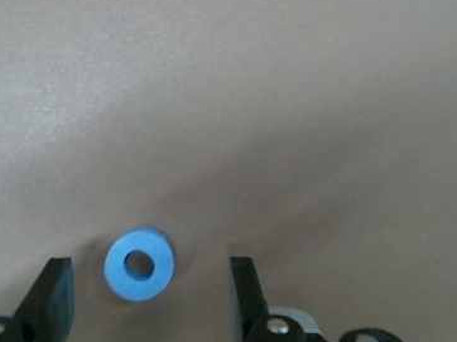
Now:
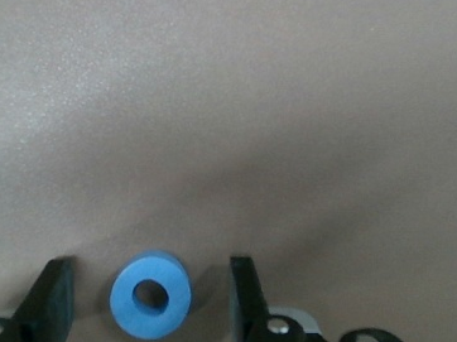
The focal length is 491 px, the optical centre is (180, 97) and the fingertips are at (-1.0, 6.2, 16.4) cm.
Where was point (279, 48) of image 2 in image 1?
[251, 54]
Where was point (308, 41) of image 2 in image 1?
[276, 47]
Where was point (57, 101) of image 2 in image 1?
[59, 98]
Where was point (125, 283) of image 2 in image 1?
[117, 253]
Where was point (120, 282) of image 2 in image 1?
[113, 252]
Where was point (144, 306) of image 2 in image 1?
[133, 272]
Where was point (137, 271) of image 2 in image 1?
[127, 243]
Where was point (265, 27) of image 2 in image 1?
[239, 35]
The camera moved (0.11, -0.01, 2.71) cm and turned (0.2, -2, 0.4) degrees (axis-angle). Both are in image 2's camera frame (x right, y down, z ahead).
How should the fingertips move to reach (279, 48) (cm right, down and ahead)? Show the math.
Match in image 1: (251, 54)
Lens distortion: small
Corrected for the turn = (251, 54) rotated by (-0.2, 2, -0.4) degrees = (268, 55)
Disparity in x = 268 - 279 = -11 px
Pixels from centre = 268 - 180 = 88 px
Depth = (focal length · move right - pixels from centre · move ahead) / disparity = (491 · 0.11 - 88 · 2.71) / (-11) = (54.01 - 238.48) / (-11) = -184.47 / (-11) = 16.8 cm
Right of the camera = (x - centre x) · depth / focal length = (279 - 180) · 16.8 / 491 = 3.4 cm
Down from the camera = (y - centre y) · depth / focal length = (48 - 97) · 16.8 / 491 = -1.7 cm
From the fingertips = (right, down, depth) - fingertips = (3.4, -1.7, 16.8) - (-1.0, 6.2, 16.4) = (4.4, -7.9, 0.4) cm
If I closed now, would that point be between the fingertips? no
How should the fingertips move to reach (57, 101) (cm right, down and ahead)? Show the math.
Match in image 1: (59, 98)
Lens distortion: small
Corrected for the turn = (59, 98) rotated by (-0.2, 2, -0.4) degrees = (77, 100)
Disparity in x = 77 - 57 = 20 px
Pixels from centre = 77 - 180 = -103 px
Depth = (focal length · move right - pixels from centre · move ahead) / disparity = (491 · 0.11 - (-103) · 2.71) / 20 = (54.01 - (-279.13)) / 20 = 333.14 / 20 = 16.7 cm
Right of the camera = (x - centre x) · depth / focal length = (57 - 180) · 16.7 / 491 = -4.2 cm
Down from the camera = (y - centre y) · depth / focal length = (101 - 97) · 16.7 / 491 = 0.1 cm
From the fingertips = (right, down, depth) - fingertips = (-4.2, 0.1, 16.7) - (-1.0, 6.2, 16.4) = (-3.2, -6.1, 0.3) cm
If I closed now, would that point be between the fingertips? no
